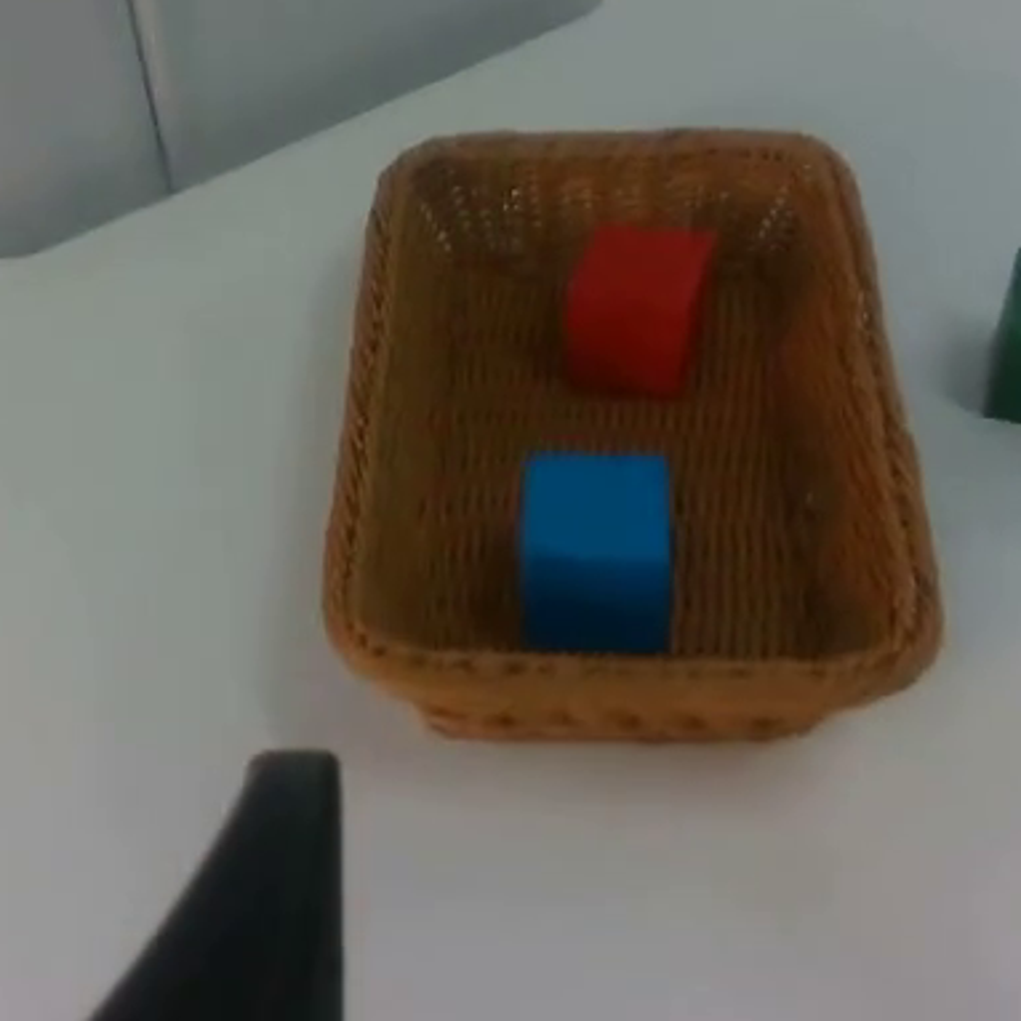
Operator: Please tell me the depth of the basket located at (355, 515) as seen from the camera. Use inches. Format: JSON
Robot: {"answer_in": 22.0}
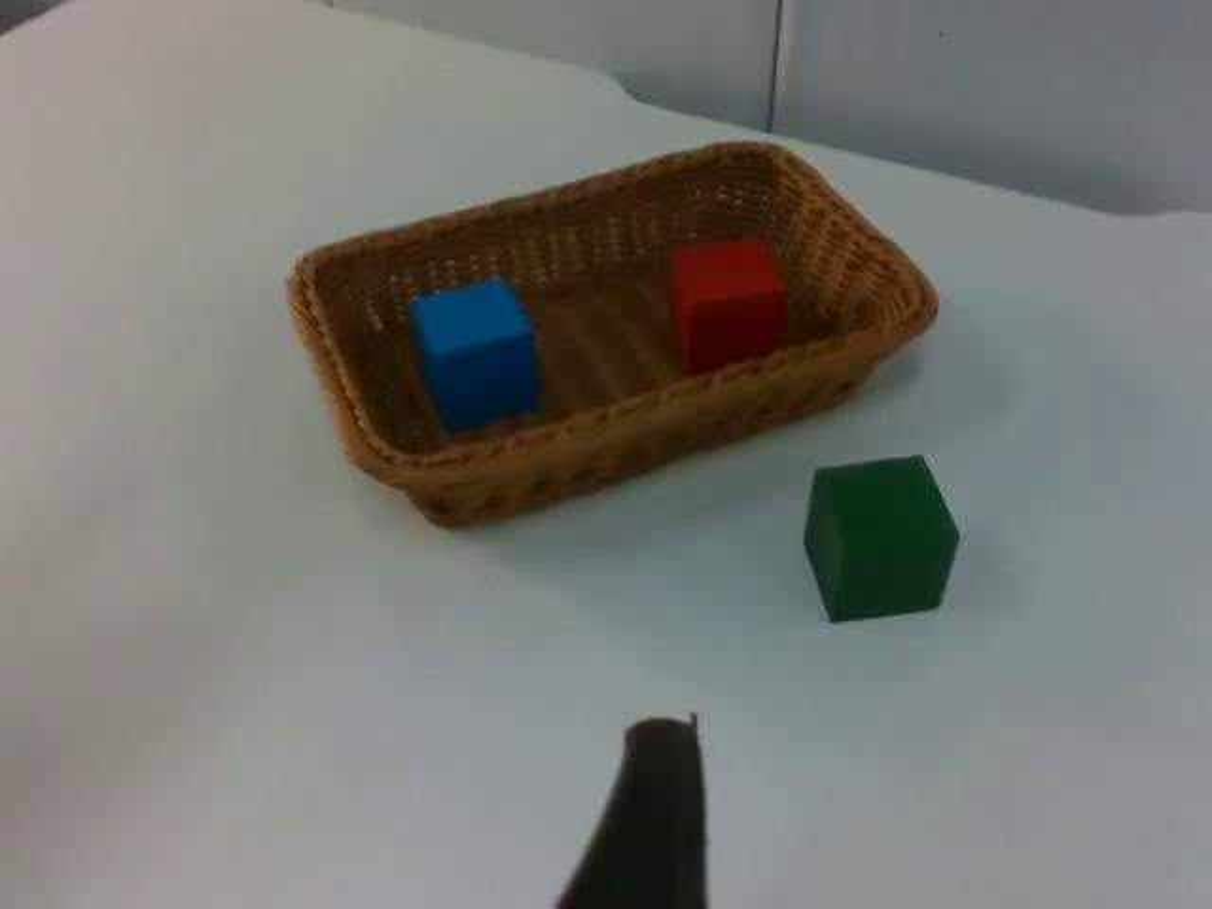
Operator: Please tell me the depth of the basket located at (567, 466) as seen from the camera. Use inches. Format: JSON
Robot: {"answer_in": 20.8}
